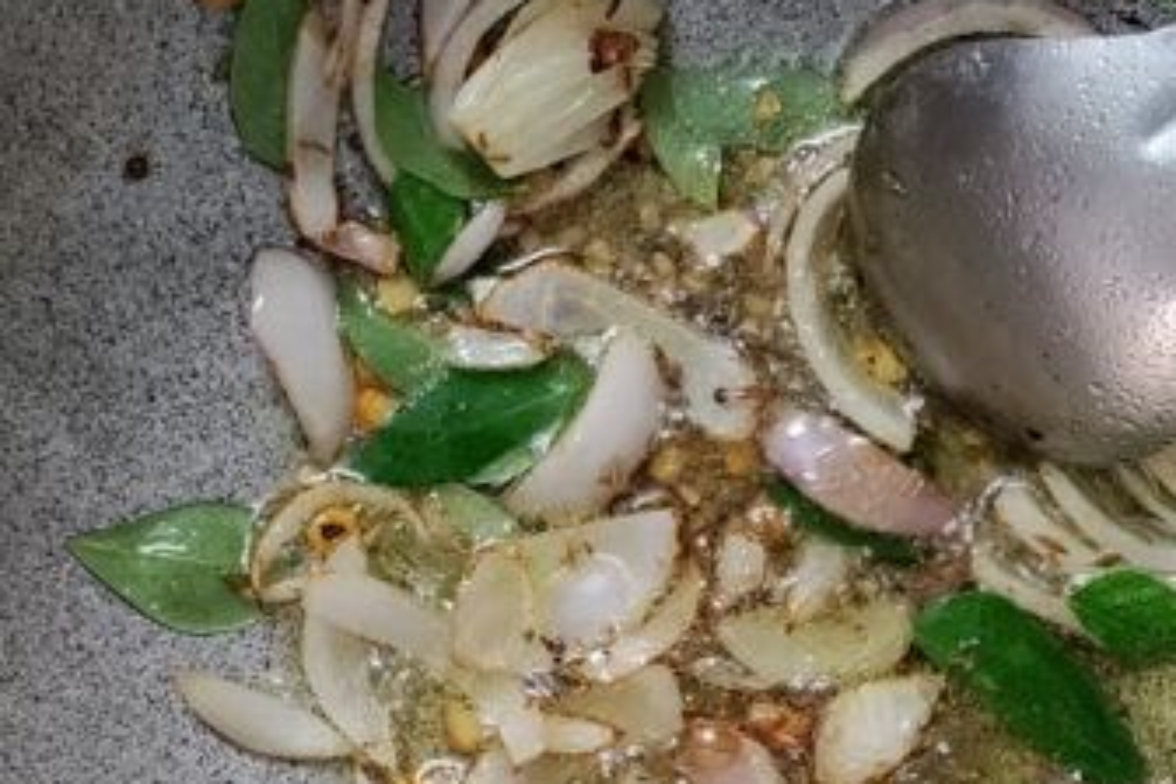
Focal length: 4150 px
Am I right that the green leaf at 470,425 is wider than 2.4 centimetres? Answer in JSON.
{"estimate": false}
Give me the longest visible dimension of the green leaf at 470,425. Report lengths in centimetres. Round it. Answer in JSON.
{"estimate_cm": 3}
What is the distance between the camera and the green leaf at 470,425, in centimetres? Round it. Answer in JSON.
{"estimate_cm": 45}
